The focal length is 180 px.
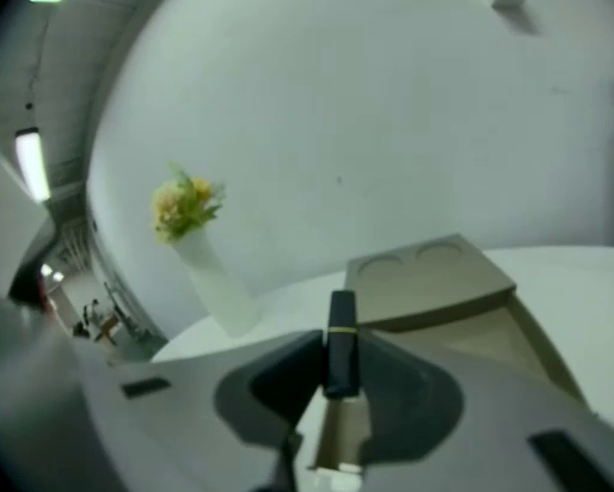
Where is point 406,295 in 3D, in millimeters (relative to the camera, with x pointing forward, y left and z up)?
(214, -133, -69)

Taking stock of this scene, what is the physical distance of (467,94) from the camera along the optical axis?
0.637ft

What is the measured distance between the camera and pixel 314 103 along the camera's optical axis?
326 millimetres

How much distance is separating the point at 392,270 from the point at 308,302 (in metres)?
0.194

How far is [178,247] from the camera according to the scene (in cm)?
30.7

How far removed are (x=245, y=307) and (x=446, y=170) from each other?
0.504m

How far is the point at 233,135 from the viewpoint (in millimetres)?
432

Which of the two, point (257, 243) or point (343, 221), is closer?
point (343, 221)

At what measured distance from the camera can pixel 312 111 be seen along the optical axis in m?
0.336

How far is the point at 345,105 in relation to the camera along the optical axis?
1.002ft

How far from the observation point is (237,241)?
23.04 inches

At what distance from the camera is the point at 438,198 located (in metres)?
0.305

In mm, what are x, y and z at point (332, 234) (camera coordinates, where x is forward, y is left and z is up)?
(440, -63, 28)

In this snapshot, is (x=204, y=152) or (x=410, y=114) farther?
(x=204, y=152)

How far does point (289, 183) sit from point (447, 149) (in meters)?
0.359

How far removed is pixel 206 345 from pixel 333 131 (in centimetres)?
55.8

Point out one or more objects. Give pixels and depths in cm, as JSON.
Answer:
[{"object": "black lipstick", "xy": [339, 342], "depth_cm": 10.3}]

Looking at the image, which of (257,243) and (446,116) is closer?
(446,116)
